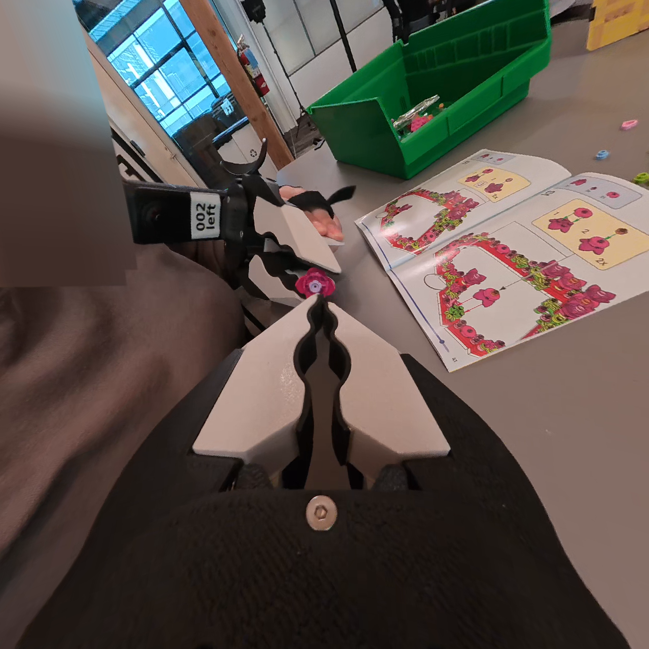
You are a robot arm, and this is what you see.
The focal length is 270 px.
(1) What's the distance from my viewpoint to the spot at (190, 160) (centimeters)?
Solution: Along the camera's viewing axis, the spot at (190, 160) is 422.5cm out.
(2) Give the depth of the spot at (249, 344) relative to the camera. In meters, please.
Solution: From where the picture was taken, the spot at (249, 344) is about 0.100m away.
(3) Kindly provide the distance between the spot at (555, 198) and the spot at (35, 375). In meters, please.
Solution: A straight line from the spot at (555, 198) to the spot at (35, 375) would be 0.377m long.
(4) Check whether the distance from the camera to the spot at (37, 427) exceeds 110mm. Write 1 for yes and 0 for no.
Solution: 1
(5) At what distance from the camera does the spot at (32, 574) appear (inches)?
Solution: The spot at (32, 574) has a depth from the camera of 5.0in.
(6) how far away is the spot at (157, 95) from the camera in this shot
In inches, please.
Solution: The estimated depth of the spot at (157, 95) from the camera is 162.8in.
